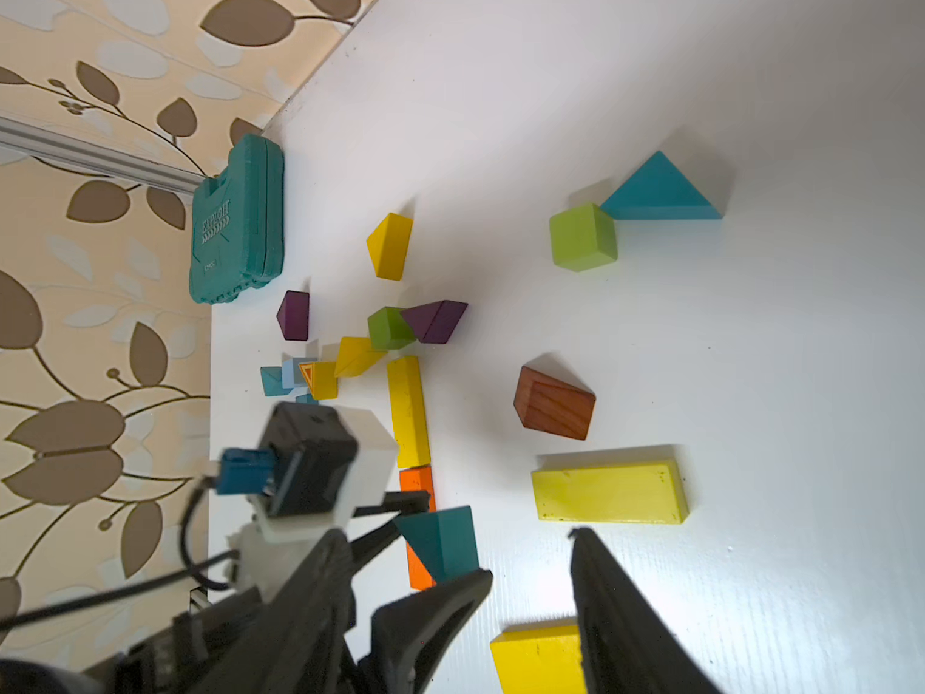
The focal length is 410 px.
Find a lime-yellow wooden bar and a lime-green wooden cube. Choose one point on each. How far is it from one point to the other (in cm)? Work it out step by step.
Lime-yellow wooden bar: at (609, 492), depth ≈ 24.0 cm
Lime-green wooden cube: at (584, 236), depth ≈ 24.1 cm
Gap across the image ≈ 14.1 cm
Depth gap = 24.1 - 24.0 = 0.1 cm
Total distance = √(gap across the image² + depth gap²) = √(14.1² + 0.1²) = 14.1 cm
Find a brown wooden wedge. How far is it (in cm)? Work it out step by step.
Pixel: (554, 404)
Opposite edges: (546, 432), (559, 380)
Apparent span = √((559 - 546)² + (432 - 380)²) = 54 px
Real span ≈ 3.3 cm
Depth = focal length · real span / apparent span = 410 · 3.3 / 54 = 25.1 cm
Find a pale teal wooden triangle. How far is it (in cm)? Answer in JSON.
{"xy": [658, 189], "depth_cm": 21.8}
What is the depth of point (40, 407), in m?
0.64
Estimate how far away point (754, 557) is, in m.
0.20
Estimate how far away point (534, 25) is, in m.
0.31
